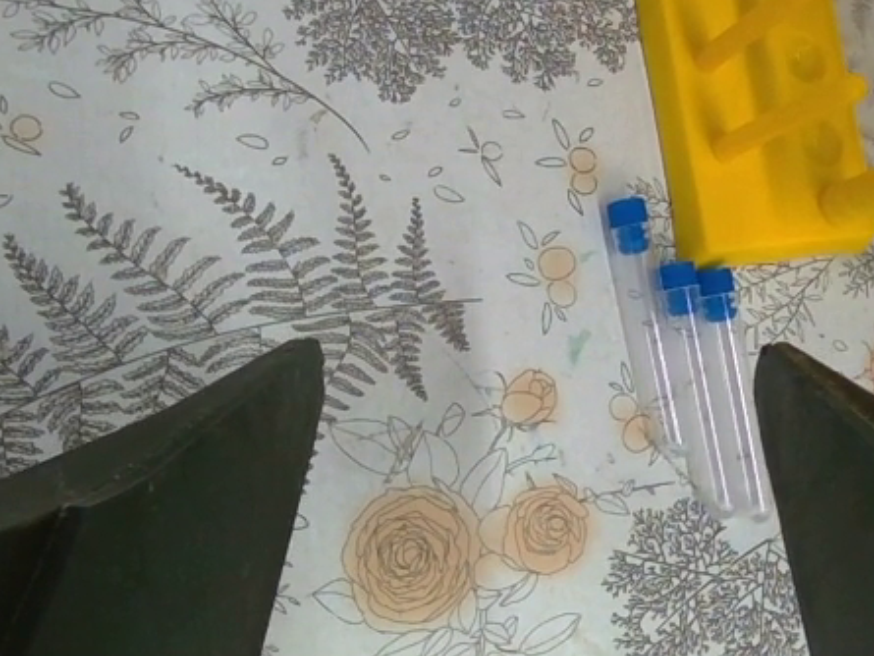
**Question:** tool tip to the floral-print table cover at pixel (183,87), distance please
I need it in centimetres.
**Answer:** 15.6 cm

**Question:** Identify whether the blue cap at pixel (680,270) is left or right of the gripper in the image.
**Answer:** Right

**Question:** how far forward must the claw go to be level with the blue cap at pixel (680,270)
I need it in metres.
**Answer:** 0.093 m

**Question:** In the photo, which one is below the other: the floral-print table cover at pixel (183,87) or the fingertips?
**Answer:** The fingertips

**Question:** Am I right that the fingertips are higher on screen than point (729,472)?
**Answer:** Yes

